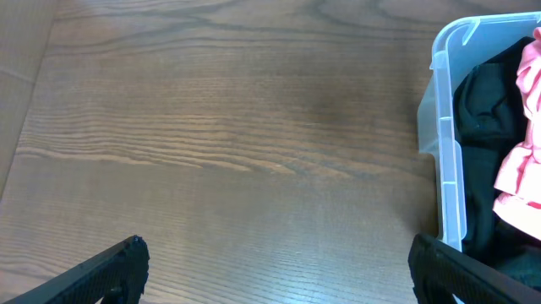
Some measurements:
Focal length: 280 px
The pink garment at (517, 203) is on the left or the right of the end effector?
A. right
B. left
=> A. right
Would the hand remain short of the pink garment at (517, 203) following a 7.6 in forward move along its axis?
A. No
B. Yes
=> A. No
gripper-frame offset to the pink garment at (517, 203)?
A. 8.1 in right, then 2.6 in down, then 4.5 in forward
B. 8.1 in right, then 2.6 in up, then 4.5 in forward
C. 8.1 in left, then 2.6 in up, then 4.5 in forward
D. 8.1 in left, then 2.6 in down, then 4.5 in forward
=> A. 8.1 in right, then 2.6 in down, then 4.5 in forward
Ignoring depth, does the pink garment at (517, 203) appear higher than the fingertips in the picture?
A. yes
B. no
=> A. yes
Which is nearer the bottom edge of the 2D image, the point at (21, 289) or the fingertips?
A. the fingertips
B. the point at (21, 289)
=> B. the point at (21, 289)
